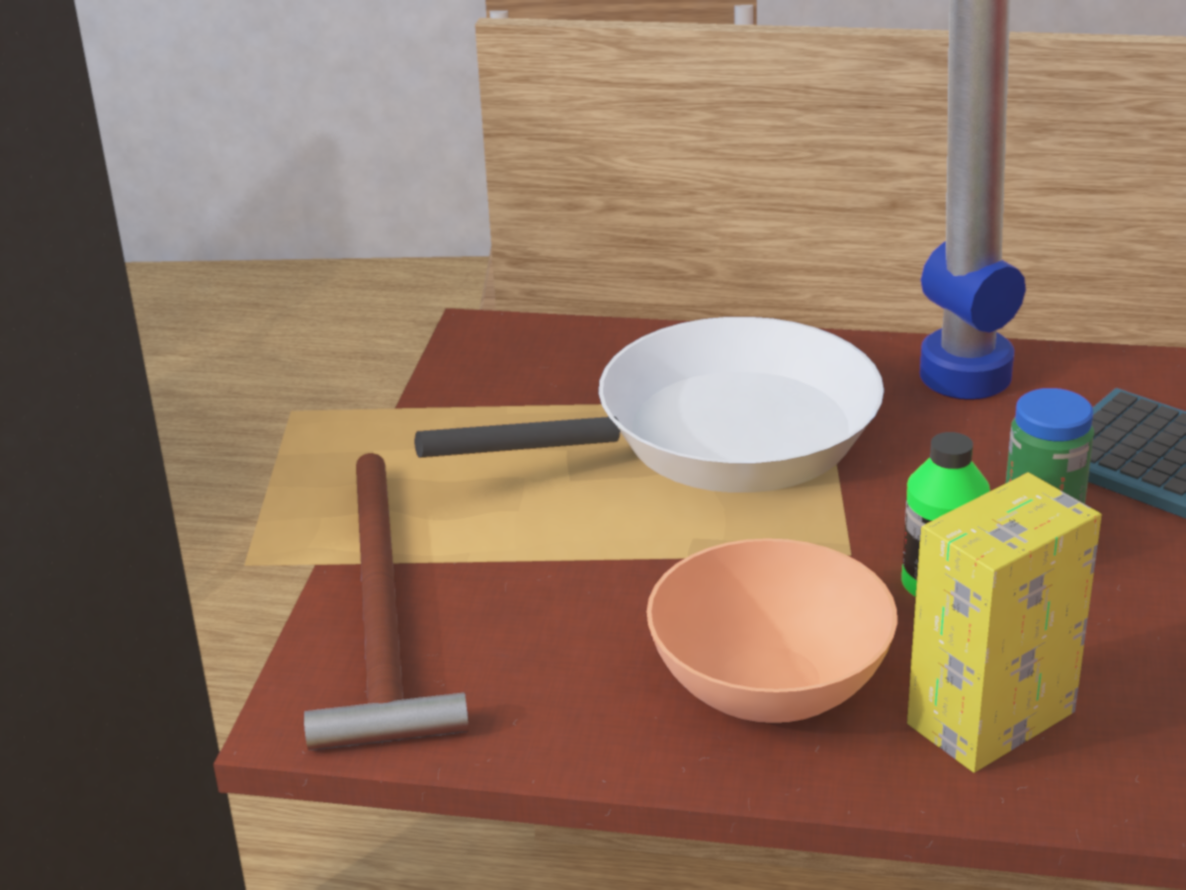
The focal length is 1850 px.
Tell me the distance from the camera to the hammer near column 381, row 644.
1.33 m.
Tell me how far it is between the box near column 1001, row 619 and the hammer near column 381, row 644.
0.44 m.
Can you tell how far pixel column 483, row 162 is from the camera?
3.87 m.
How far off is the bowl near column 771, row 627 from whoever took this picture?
1.35 m.
